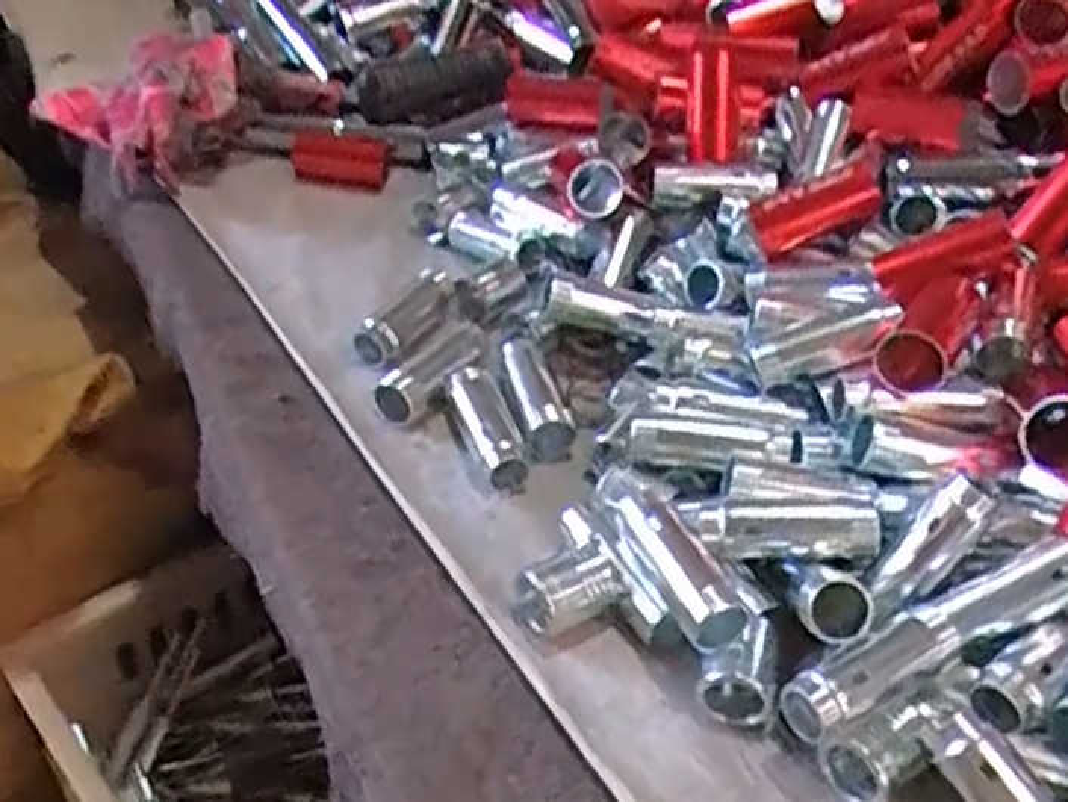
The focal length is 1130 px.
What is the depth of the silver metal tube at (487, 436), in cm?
54.1
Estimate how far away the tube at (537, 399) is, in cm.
55.7
